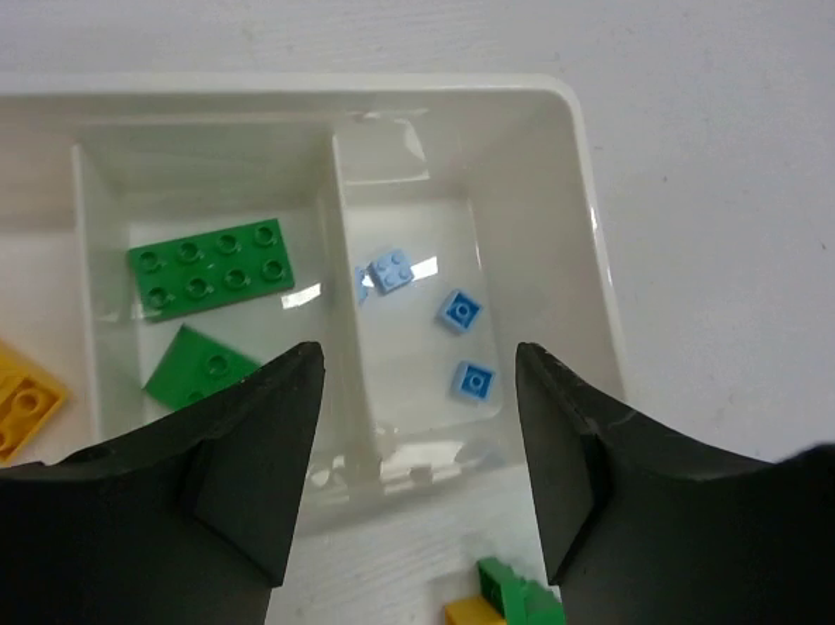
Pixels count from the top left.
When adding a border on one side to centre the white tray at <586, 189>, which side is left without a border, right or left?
left
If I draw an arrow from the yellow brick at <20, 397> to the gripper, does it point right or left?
right
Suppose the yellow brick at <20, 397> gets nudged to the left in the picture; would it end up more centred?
no
